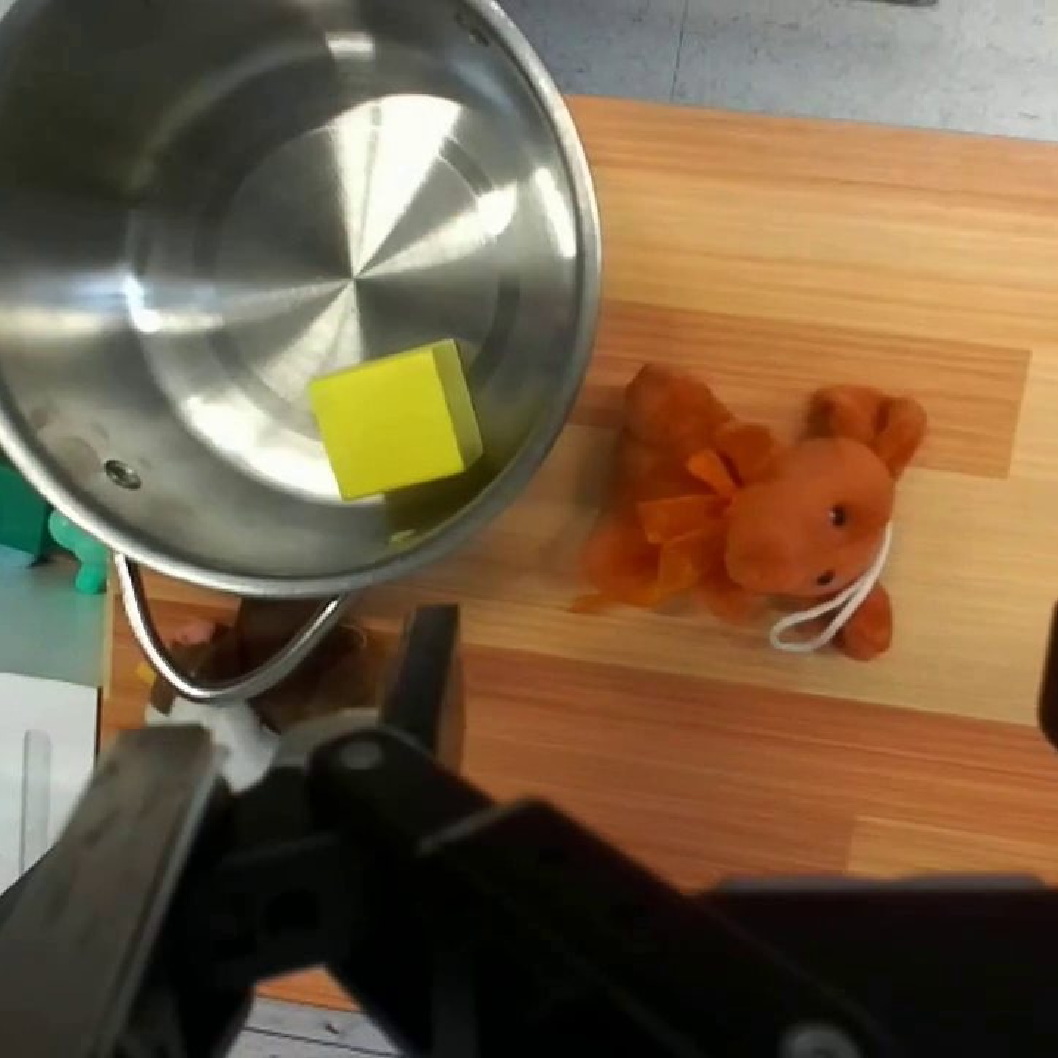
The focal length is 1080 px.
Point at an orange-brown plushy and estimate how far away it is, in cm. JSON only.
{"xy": [791, 513], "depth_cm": 24.7}
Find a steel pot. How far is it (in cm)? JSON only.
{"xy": [234, 222], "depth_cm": 27.1}
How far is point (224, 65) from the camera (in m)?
0.244
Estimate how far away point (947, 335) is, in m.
0.264
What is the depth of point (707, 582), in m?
0.267
